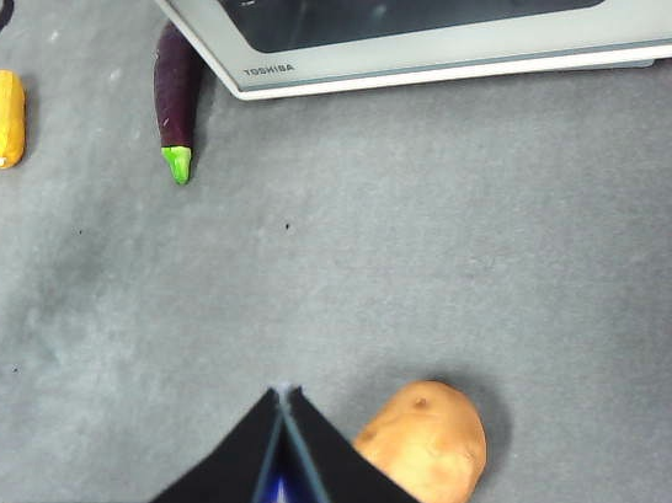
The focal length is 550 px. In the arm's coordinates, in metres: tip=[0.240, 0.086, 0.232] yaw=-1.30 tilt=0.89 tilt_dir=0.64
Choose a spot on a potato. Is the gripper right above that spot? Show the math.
Potato: at (425, 444)
Going straight down, the gripper lands at: (421, 481)
Gap right in the picture: about 0.004 m
Gap up in the picture: about 0.017 m
Picture right, in the arm's axes = (cos(yaw), sin(yaw)) = (cos(-1.30), sin(-1.30)) = (0.267, -0.964)
Picture up, in the arm's axes = (-sin(yaw), cos(yaw)) = (0.964, 0.267)
Move = gap right * picture right + gap up * picture up = 0.004 * (0.267, -0.964) + 0.017 * (0.964, 0.267) = (0.017, 0.001) m
New position = tip + move = (0.240, 0.086) + (0.017, 0.001) = (0.257, 0.087) m
Length of the move = sqrt(0.017^2 + 0.001^2) = 0.017 m
Lined up (within 0.02 m)? 0.017 < 0.02, so yes
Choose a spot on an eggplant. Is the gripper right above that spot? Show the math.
Eggplant: at (176, 100)
Going straight down, the gripper lands at: (421, 481)
Gap right in the picture: about -0.175 m
Gap up in the picture: about 0.312 m
Picture right, in the arm's axes = (cos(yaw), sin(yaw)) = (cos(-1.30), sin(-1.30)) = (0.267, -0.964)
Picture up, in the arm's axes = (-sin(yaw), cos(yaw)) = (0.964, 0.267)
Move = gap right * picture right + gap up * picture up = -0.175 * (0.267, -0.964) + 0.312 * (0.964, 0.267) = (0.254, 0.252) m
New position = tip + move = (0.240, 0.086) + (0.254, 0.252) = (0.494, 0.338) m
Length of the move = sqrt(0.254^2 + 0.252^2) = 0.358 m
Lined up (within 0.02 m)? 0.358 >= 0.02, so no
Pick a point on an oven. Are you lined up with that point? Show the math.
Oven: at (414, 51)
Going straight down, the gripper lands at: (421, 481)
Gap right in the picture: about 0.024 m
Gap up in the picture: about 0.259 m
Picture right, in the arm's axes = (cos(yaw), sin(yaw)) = (cos(-1.30), sin(-1.30)) = (0.267, -0.964)
Picture up, in the arm's axes = (-sin(yaw), cos(yaw)) = (0.964, 0.267)
Move = gap right * picture right + gap up * picture up = 0.024 * (0.267, -0.964) + 0.259 * (0.964, 0.267) = (0.256, 0.046) m
New position = tip + move = (0.240, 0.086) + (0.256, 0.046) = (0.496, 0.132) m
Length of the move = sqrt(0.256^2 + 0.046^2) = 0.260 m
Lined up (within 0.02 m)? 0.260 >= 0.02, so no
